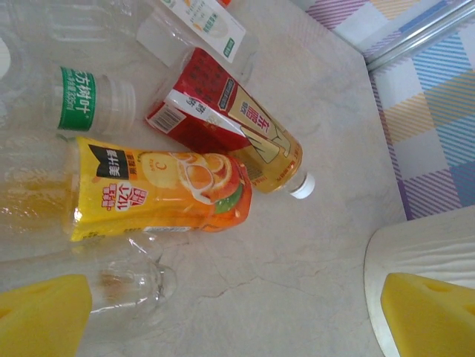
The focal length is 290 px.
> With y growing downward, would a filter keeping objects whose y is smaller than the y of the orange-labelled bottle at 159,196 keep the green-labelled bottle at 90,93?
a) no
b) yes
b) yes
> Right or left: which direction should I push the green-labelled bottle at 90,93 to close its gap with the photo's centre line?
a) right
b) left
a) right
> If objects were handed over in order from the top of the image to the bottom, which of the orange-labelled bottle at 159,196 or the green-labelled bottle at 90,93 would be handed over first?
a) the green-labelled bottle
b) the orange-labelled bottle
a) the green-labelled bottle
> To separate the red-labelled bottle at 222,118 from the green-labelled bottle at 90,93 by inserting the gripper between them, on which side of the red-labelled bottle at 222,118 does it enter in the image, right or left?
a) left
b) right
a) left
